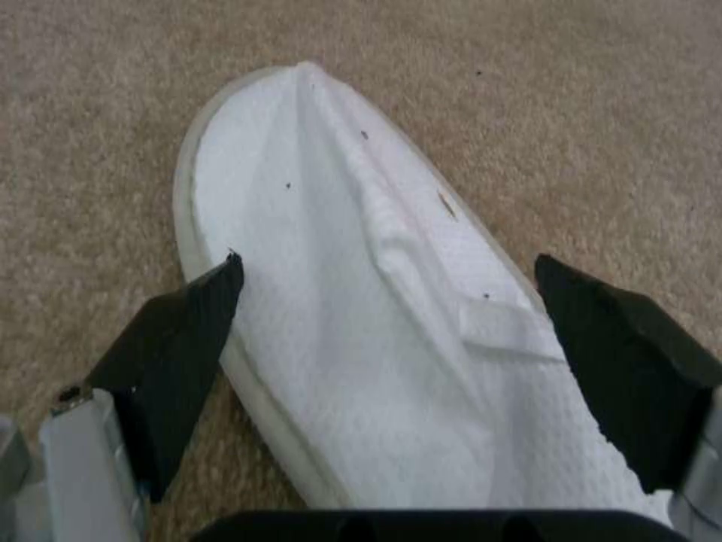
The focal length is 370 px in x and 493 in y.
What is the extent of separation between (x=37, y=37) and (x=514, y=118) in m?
0.29

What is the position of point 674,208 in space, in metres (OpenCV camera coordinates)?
(0.184, -0.025, 0.210)

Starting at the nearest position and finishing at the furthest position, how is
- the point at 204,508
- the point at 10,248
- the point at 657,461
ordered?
1. the point at 657,461
2. the point at 204,508
3. the point at 10,248

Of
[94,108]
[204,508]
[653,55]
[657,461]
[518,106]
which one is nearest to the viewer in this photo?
[657,461]

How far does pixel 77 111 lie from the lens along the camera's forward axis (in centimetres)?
17.9

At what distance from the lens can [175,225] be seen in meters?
0.14

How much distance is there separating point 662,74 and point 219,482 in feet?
1.31

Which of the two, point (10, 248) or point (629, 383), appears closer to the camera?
point (629, 383)

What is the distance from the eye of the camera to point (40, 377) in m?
0.12

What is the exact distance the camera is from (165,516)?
10.3cm

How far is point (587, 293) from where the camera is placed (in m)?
0.10

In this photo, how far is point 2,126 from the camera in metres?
0.17

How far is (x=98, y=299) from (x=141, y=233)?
1.05 inches

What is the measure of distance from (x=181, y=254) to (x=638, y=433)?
146mm

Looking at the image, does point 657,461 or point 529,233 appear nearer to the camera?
point 657,461

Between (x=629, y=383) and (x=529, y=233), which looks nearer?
(x=629, y=383)

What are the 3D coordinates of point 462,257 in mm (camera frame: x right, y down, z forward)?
(38, -2, 137)

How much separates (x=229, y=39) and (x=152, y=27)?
0.153ft

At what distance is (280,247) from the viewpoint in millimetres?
132

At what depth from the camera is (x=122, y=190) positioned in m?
0.16

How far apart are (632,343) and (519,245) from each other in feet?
0.32

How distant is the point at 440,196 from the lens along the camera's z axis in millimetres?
153

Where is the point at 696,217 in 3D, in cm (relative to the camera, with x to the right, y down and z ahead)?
(19.3, -2.1, 20.7)
